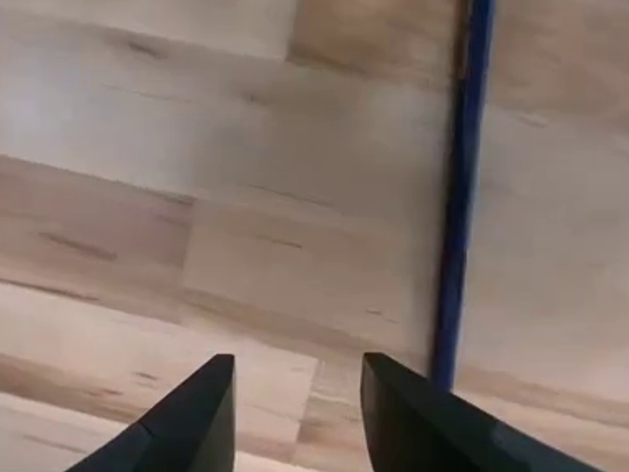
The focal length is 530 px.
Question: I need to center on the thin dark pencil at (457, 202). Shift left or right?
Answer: right

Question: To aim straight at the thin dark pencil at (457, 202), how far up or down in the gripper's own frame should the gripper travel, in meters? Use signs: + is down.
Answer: -0.023

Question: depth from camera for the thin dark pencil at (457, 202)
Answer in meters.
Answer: 0.158

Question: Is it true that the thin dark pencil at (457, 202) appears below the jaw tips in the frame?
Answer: no

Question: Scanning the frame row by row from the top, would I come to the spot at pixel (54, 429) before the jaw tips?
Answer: no

